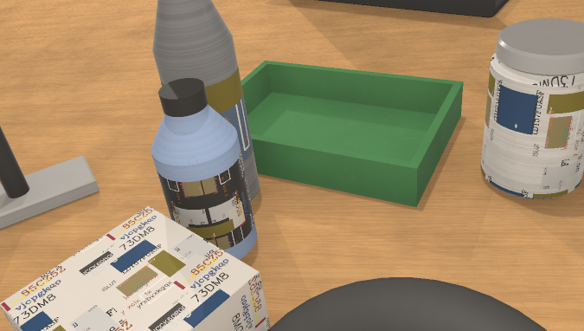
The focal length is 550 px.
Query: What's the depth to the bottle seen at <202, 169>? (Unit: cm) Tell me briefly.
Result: About 36.2 cm.
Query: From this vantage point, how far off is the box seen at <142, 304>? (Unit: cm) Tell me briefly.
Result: Close to 30.9 cm.
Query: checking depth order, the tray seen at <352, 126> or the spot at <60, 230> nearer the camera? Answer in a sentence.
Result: The spot at <60, 230> is nearer the lens.
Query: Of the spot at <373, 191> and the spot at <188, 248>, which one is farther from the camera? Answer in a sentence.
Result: The farther one is the spot at <373, 191>.
